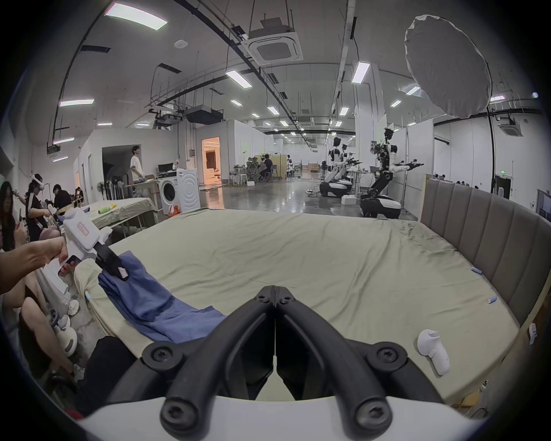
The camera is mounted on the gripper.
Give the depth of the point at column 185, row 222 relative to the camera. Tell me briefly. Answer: The camera is 1.04 meters from the point at column 185, row 222.
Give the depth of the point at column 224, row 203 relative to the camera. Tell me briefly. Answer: The camera is 3.73 meters from the point at column 224, row 203.
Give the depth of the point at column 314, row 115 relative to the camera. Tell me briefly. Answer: The camera is 7.57 meters from the point at column 314, row 115.
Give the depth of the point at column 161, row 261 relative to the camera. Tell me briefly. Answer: The camera is 0.56 meters from the point at column 161, row 261.
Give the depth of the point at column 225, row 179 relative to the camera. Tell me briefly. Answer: The camera is 7.50 meters from the point at column 225, row 179.
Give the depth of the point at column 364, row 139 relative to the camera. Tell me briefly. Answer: The camera is 5.00 meters from the point at column 364, row 139.
